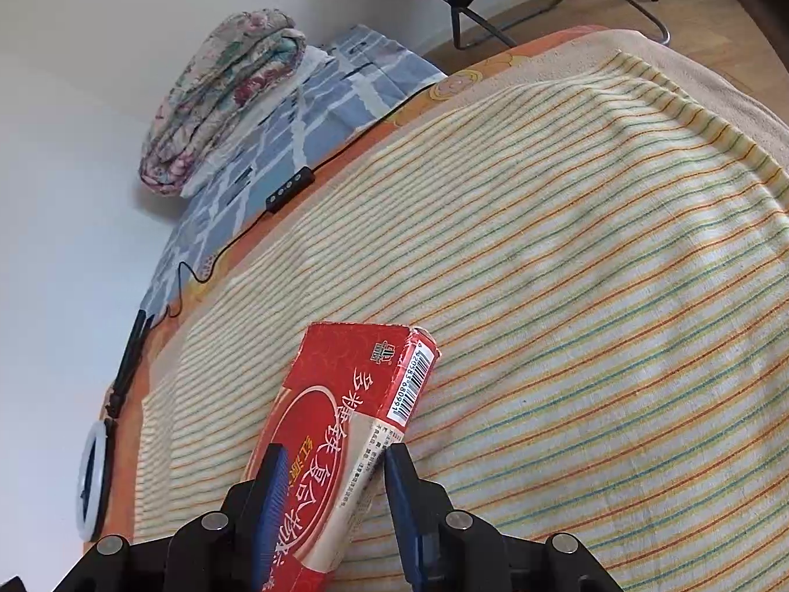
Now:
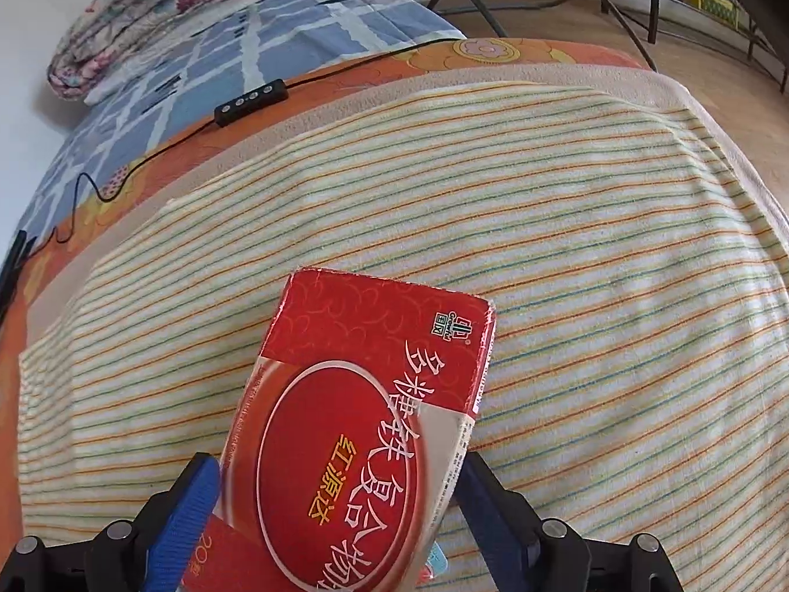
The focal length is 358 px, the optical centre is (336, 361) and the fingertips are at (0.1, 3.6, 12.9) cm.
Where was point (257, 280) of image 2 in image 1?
[280, 328]
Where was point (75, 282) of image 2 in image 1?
[179, 344]
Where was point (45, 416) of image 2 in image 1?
[155, 448]
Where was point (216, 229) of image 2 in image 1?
[259, 296]
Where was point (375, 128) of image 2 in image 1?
[347, 196]
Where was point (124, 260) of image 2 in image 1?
[207, 324]
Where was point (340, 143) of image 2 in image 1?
[326, 214]
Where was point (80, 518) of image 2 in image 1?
[173, 523]
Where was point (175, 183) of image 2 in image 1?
[239, 264]
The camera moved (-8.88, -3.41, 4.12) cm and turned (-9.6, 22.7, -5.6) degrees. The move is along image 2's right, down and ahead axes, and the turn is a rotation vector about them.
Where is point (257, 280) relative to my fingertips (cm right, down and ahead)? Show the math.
Same point in image 1: (280, 328)
Lens distortion: small
Without the rotation = (280, 328) rotated by (9.6, -22.7, 5.6) degrees = (118, 240)
Disparity in x = 118 − 257 = -139 px
Pixels from centre = 118 − 336 = -218 px
Depth = (focal length × move right − pixels from centre × move ahead) / disparity = (358 × (-8.88) − (-218) × 4.12) / (-139) = (-3179.04 − (-898.16)) / (-139) = -2280.88 / (-139) = 16.4 cm
Right of the camera ≈ -3.8 cm
Down from the camera ≈ -3.8 cm
From the fingertips = (right, down, depth) − fingertips = (-3.8, -3.8, 16.4) − (0.1, 3.6, 12.9) = (-3.9, -7.4, 3.5) cm
Between the fingers? no
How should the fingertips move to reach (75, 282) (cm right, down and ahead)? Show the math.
Same point in image 1: (179, 344)
Lens distortion: too large to triangulate
Depth by eye ≈ 23.0 cm
Right of the camera ≈ -21.4 cm
Down from the camera ≈ -6.5 cm
From the fingertips = (right, down, depth) − fingertips = (-21.4, -6.5, 23.0) − (0.1, 3.6, 12.9) = (-21.5, -10.1, 10.1) cm
Between the fingers? no
